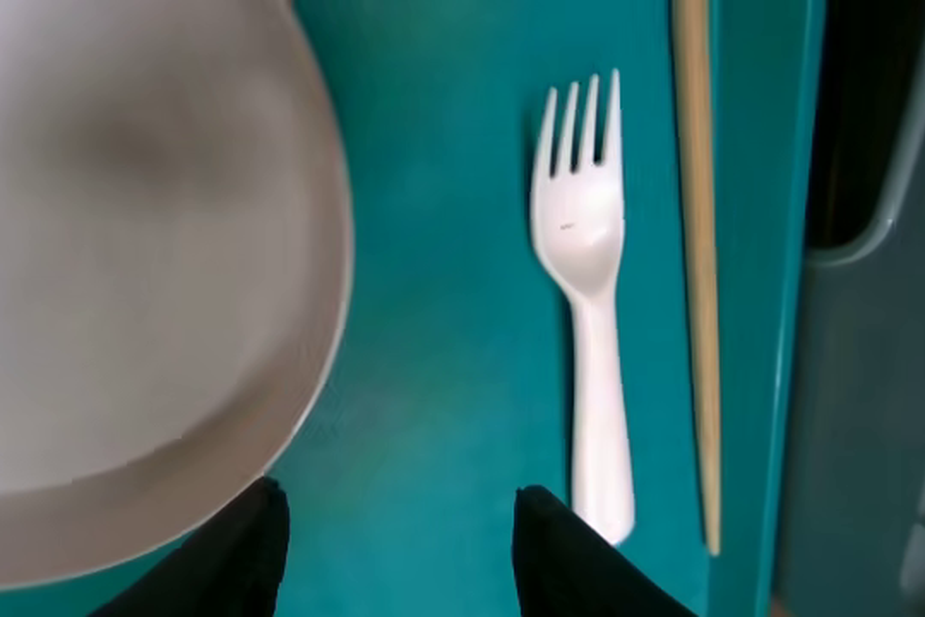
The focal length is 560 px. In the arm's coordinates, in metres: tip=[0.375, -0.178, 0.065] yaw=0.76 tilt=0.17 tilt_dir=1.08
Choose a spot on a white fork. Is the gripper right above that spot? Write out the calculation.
White fork: pixel (593, 324)
Where the gripper would land: (360, 339)
Gap right in the image ≈ 0.064 m
Gap up in the image ≈ 0.004 m
Image right, in the arm's axes = (cos(yaw), sin(yaw)) = (cos(0.76), sin(0.76)) = (0.725, 0.689)
Image up, in the arm's axes = (-sin(yaw), cos(yaw)) = (-0.689, 0.725)
Move = gap right × image right + gap up × image up = 0.064 × (0.725, 0.689) + 0.004 × (-0.689, 0.725) = (0.044, 0.047) m
New position = tip + move = (0.375, -0.178) + (0.044, 0.047) = (0.419, -0.131) m
Distance to move = √(0.044² + 0.047²) = 0.064 m
Lined up (within 0.02 m)? 0.064 ≥ 0.02, so no
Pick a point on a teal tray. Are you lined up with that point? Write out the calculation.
Teal tray: pixel (435, 377)
Where the gripper would land: (360, 339)
Gap right in the image ≈ 0.022 m
Gap up in the image ≈ -0.014 m
Image right, in the arm's axes = (cos(yaw), sin(yaw)) = (cos(0.76), sin(0.76)) = (0.725, 0.689)
Image up, in the arm's axes = (-sin(yaw), cos(yaw)) = (-0.689, 0.725)
Move = gap right × image right + gap up × image up = 0.022 × (0.725, 0.689) + (-0.014) × (-0.689, 0.725) = (0.026, 0.005) m
New position = tip + move = (0.375, -0.178) + (0.026, 0.005) = (0.401, -0.173) m
Distance to move = √(0.026² + 0.005²) = 0.026 m
Lined up (within 0.02 m)? 0.026 ≥ 0.02, so no
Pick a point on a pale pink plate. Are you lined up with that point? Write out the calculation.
Pale pink plate: pixel (76, 257)
Where the gripper would land: (360, 339)
Gap right in the image ≈ -0.068 m
Gap up in the image ≈ 0.027 m
Image right, in the arm's axes = (cos(yaw), sin(yaw)) = (cos(0.76), sin(0.76)) = (0.725, 0.689)
Image up, in the arm's axes = (-sin(yaw), cos(yaw)) = (-0.689, 0.725)
Move = gap right × image right + gap up × image up = -0.068 × (0.725, 0.689) + 0.027 × (-0.689, 0.725) = (-0.068, -0.027) m
New position = tip + move = (0.375, -0.178) + (-0.068, -0.027) = (0.307, -0.205) m
Distance to move = √((-0.068)² + (-0.027)²) = 0.073 m
Lined up (within 0.02 m)? 0.073 ≥ 0.02, so no
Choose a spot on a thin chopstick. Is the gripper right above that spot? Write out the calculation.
Thin chopstick: pixel (696, 257)
Where the gripper would land: (360, 339)
Gap right in the image ≈ 0.095 m
Gap up in the image ≈ 0.022 m
Image right, in the arm's axes = (cos(yaw), sin(yaw)) = (cos(0.76), sin(0.76)) = (0.725, 0.689)
Image up, in the arm's axes = (-sin(yaw), cos(yaw)) = (-0.689, 0.725)
Move = gap right × image right + gap up × image up = 0.095 × (0.725, 0.689) + 0.022 × (-0.689, 0.725) = (0.054, 0.081) m
New position = tip + move = (0.375, -0.178) + (0.054, 0.081) = (0.429, -0.097) m
Distance to move = √(0.054² + 0.081²) = 0.097 m
Lined up (within 0.02 m)? 0.097 ≥ 0.02, so no
